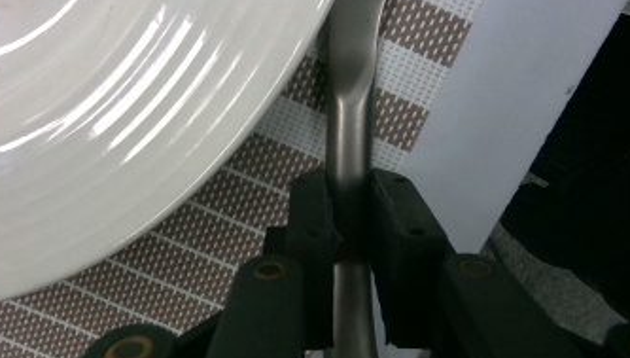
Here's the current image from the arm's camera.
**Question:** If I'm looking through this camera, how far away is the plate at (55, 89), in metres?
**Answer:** 0.094 m

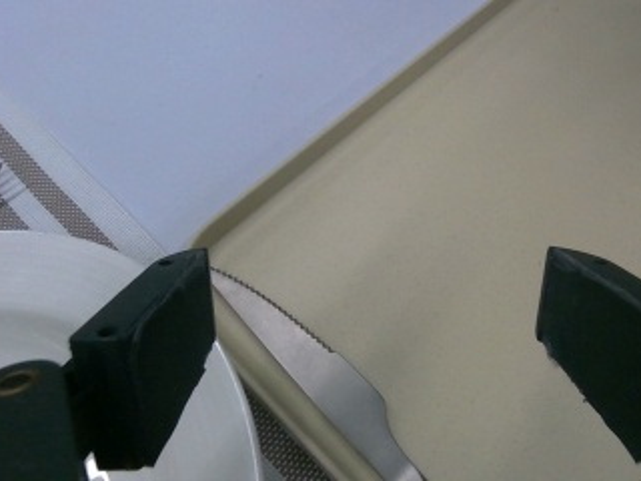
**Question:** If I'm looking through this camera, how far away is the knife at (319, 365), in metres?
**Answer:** 0.178 m

